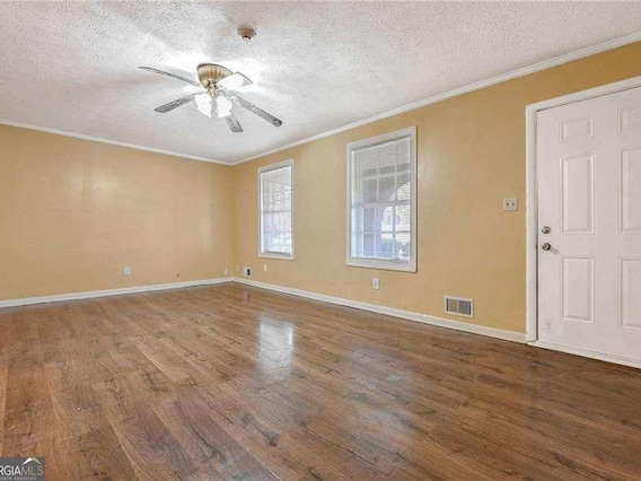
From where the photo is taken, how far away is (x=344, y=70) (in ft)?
9.21

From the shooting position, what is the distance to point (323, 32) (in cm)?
227

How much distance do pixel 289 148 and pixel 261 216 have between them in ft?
4.80

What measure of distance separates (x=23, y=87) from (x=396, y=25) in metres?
3.70

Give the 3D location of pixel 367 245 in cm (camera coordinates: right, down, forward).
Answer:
(64, 7, 411)

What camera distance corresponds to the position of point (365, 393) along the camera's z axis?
6.31 feet

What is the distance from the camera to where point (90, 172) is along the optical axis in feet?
16.4

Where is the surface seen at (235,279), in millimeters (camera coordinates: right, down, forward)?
(-1790, 826, 6624)

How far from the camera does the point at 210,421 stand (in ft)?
5.48

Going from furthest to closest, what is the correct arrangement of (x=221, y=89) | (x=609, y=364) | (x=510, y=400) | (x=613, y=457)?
(x=221, y=89) > (x=609, y=364) > (x=510, y=400) > (x=613, y=457)

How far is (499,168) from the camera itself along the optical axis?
2853 mm

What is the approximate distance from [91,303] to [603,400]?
5.74m

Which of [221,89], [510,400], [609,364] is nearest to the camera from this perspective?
[510,400]

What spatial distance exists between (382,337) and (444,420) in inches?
54.0

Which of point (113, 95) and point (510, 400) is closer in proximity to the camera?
point (510, 400)

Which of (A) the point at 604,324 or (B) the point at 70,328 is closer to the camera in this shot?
(A) the point at 604,324

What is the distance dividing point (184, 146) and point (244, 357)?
13.8ft

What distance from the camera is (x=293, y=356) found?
254 centimetres

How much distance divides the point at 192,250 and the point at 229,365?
4195mm

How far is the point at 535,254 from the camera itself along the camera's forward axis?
104 inches

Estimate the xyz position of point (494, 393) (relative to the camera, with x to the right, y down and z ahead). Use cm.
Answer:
(109, 95, 187)

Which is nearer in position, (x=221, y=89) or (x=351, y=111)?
(x=221, y=89)

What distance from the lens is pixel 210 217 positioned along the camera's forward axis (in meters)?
6.40
